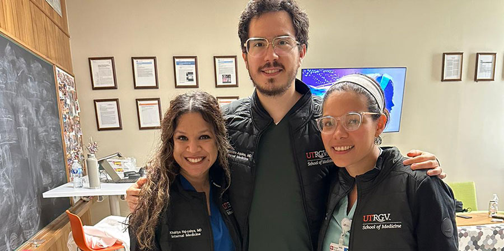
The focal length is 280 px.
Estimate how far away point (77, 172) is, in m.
2.596
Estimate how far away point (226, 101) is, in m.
3.529
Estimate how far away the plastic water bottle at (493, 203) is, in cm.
287.9
